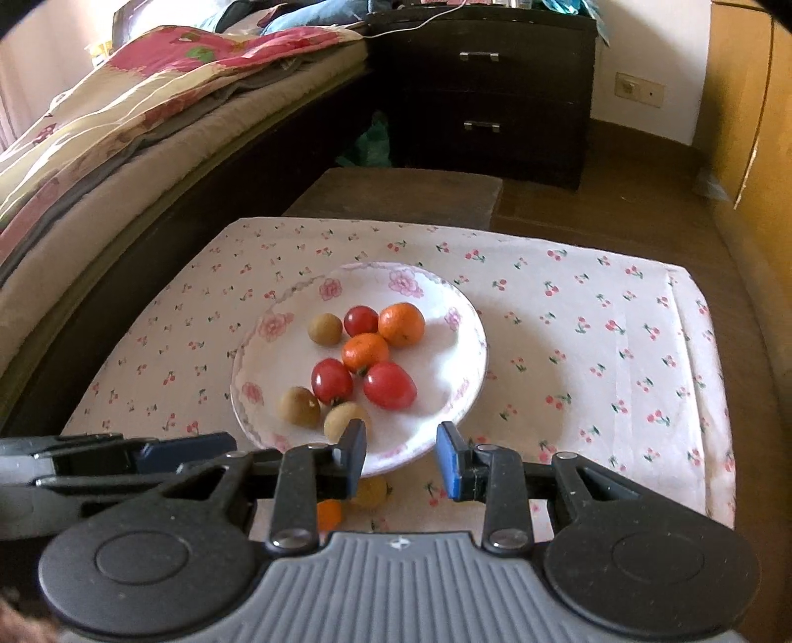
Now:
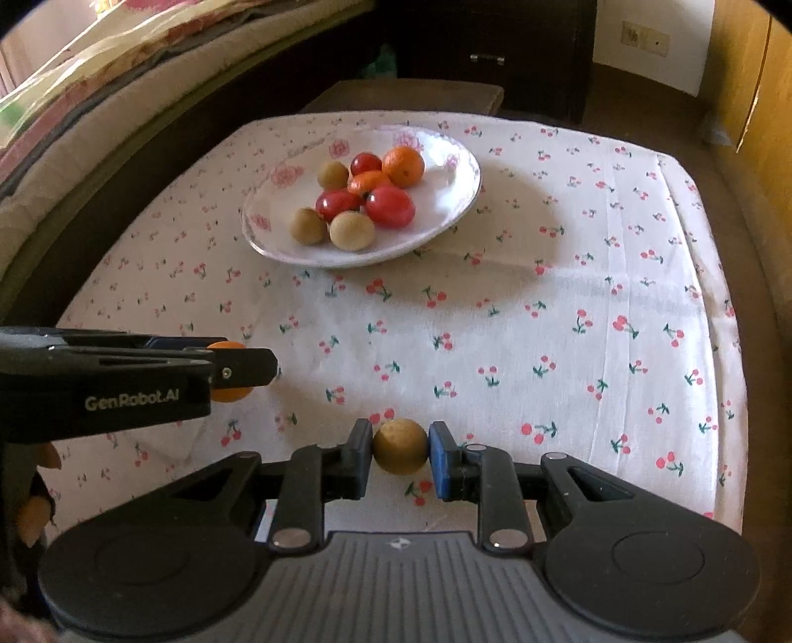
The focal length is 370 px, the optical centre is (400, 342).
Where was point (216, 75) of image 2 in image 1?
[199, 165]
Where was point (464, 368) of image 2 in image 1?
hidden
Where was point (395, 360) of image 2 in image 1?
hidden
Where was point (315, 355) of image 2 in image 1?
hidden
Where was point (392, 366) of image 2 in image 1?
hidden
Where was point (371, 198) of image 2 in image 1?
[369, 378]
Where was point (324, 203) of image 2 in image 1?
[318, 379]
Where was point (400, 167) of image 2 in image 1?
[398, 332]
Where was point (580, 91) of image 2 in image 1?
[577, 157]
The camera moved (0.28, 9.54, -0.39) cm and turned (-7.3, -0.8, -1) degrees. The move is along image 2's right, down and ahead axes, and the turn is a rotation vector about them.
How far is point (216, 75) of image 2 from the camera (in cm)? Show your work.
Same point in image 1: (199, 165)
Lens distortion: too large to triangulate
Estimated depth ≈ 40.2 cm
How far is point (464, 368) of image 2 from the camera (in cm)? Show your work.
Same point in image 1: hidden, so can't triangulate
Estimated depth ≈ 20.4 cm
